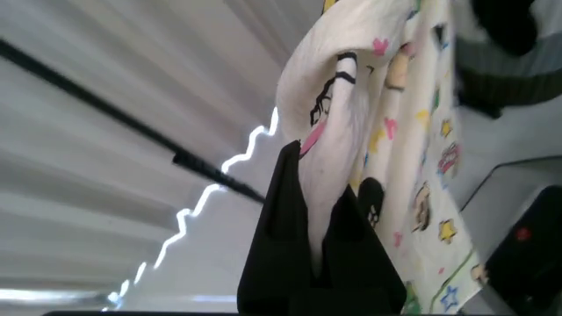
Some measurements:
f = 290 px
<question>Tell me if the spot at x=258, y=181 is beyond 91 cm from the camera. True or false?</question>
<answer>True</answer>
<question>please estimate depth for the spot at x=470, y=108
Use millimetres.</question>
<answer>1042 mm</answer>
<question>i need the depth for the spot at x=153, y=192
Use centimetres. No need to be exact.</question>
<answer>115 cm</answer>
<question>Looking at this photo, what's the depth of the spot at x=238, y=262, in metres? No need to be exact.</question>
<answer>1.28 m</answer>
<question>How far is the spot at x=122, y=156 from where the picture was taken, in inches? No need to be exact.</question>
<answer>39 in</answer>
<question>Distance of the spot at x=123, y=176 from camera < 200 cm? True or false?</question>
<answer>True</answer>
